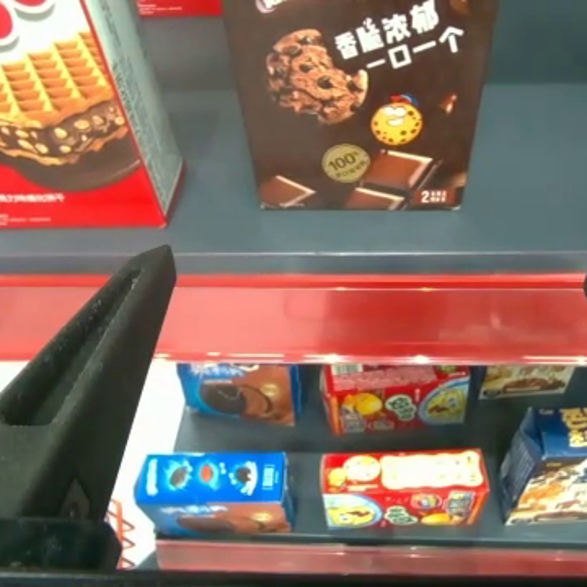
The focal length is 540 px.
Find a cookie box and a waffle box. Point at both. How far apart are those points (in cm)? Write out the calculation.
Cookie box: pixel (387, 488), depth ≈ 47.8 cm
Waffle box: pixel (361, 72), depth ≈ 18.7 cm
Difference in the image plane ≈ 25.0 cm
Depth difference = 47.8 − 18.7 = 29.1 cm
Total distance = √(difference in the image plane² + depth difference²) = √(25.0² + 29.1²) = 38.4 cm
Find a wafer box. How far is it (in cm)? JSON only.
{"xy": [574, 465], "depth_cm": 43.5}
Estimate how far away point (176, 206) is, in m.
0.242
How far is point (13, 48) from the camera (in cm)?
17.4
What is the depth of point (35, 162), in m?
0.209
